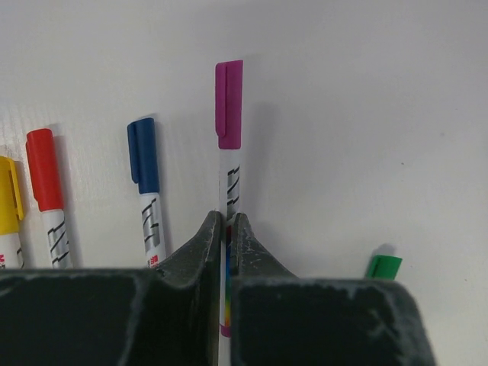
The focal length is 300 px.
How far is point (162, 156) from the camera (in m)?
0.168
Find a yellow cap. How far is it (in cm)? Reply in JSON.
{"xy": [16, 216], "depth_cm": 15.0}
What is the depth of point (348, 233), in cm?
18.0
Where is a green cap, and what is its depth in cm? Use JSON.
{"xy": [383, 268], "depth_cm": 17.4}
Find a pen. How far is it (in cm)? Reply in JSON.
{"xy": [40, 145], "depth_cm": 15.0}
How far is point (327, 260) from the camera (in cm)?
17.7
